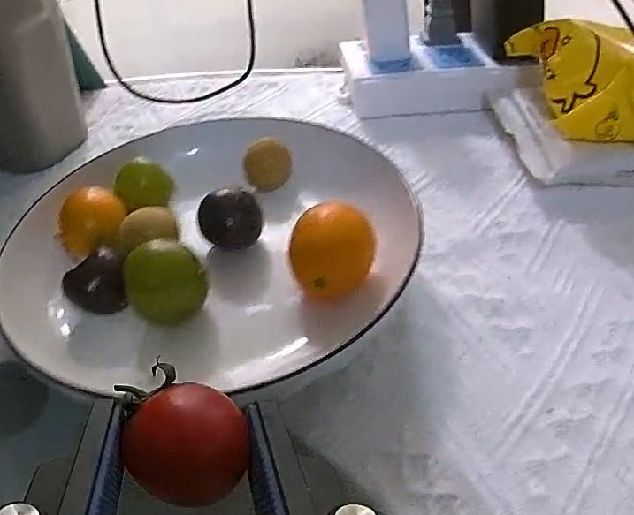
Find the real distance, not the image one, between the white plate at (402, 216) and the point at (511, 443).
4 inches
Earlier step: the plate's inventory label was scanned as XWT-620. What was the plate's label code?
The plate's label code was XWT-620.
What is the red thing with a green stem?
A tomato.
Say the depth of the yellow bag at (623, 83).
9 inches
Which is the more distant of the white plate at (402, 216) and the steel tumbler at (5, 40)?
the steel tumbler
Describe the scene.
A gripper holds a round fruit with a stem in front of a plate on a pale, textured tablecloth. The plate carries several round fruits in various colours. Behind it are a grey cylindrical container, a looped dark cable, a white tray-like holder and a bright, crinkled package.
